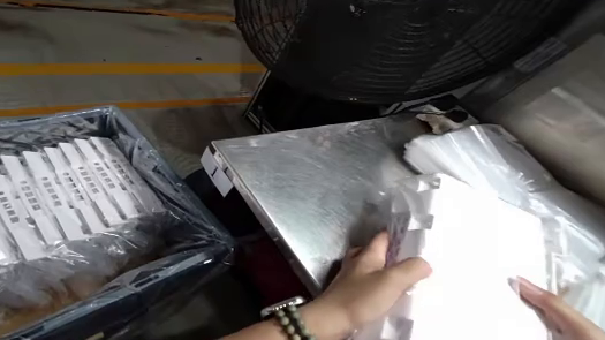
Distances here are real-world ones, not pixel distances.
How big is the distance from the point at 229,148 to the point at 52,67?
4.223 feet

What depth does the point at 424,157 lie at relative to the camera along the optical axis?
57.2 centimetres

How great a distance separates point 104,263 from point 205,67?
1.419 m

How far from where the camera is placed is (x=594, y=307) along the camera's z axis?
0.480 meters

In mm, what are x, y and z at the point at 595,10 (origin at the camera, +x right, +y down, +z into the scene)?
(427, -310, 561)

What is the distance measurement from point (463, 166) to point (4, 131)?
0.693 meters

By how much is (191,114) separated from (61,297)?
130.3 centimetres

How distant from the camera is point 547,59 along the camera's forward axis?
613 millimetres

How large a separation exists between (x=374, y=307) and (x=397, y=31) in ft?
1.799

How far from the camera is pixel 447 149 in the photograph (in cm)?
56.3

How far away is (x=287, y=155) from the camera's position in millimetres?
496

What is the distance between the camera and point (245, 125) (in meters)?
1.650

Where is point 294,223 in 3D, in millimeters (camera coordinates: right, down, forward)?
(-10, 82, 419)

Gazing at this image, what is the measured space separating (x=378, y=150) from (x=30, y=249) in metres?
0.547

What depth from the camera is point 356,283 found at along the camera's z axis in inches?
11.41

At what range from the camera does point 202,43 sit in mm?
1888

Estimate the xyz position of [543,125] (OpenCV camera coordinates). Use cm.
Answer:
(41.2, -10.2, 65.8)

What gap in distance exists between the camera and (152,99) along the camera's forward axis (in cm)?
158.7
